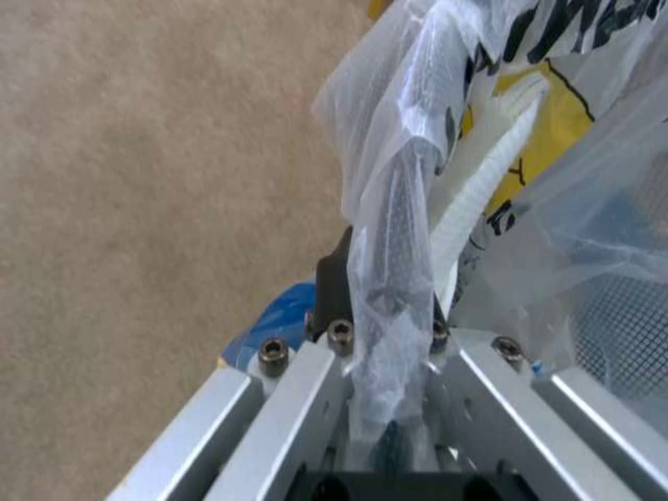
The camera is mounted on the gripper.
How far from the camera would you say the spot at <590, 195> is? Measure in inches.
Around 7.4in
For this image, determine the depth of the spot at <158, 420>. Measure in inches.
Around 15.6in
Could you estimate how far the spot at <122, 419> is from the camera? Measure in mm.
Around 388mm
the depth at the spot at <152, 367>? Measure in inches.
Around 16.2in
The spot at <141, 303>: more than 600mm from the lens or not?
Nope
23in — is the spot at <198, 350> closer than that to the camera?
Yep
